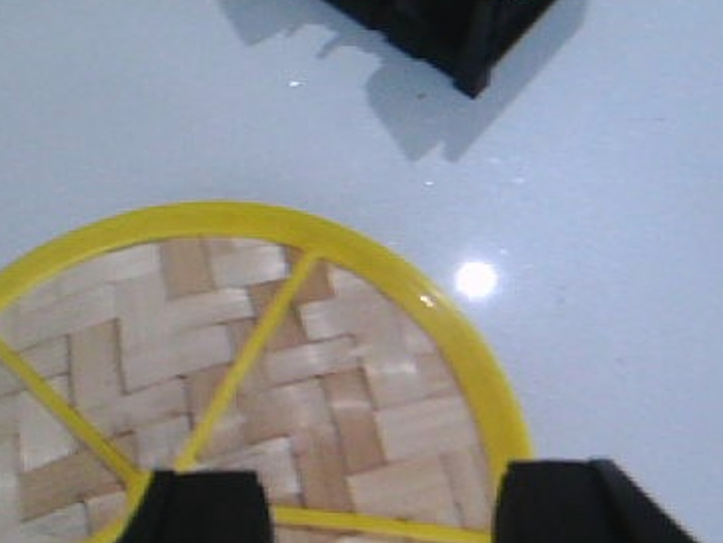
Camera distance of the spot at [217, 487] (cm)?
Answer:
10.9 cm
Camera distance of the spot at [653, 367] (cm)?
Answer:
47.6 cm
Camera distance of the spot at [147, 321] (cm)?
Answer:
31.4 cm
Camera distance of the spot at [65, 395] (cm)?
Answer:
30.4 cm
Camera distance of the spot at [171, 181] (cm)?
Answer:
51.9 cm
